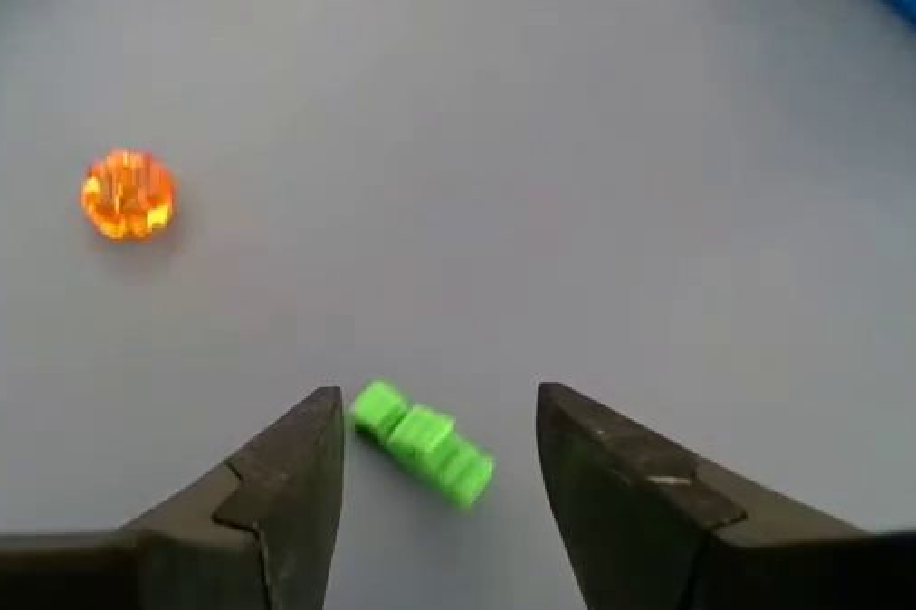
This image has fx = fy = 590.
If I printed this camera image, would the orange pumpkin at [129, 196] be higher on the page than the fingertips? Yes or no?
Yes
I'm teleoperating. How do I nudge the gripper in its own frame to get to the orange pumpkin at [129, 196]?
Left: 7.6 cm, up: 3.1 cm, forward: 5.7 cm
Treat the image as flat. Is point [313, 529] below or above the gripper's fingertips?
Below
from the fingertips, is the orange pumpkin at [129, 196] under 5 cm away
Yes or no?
No
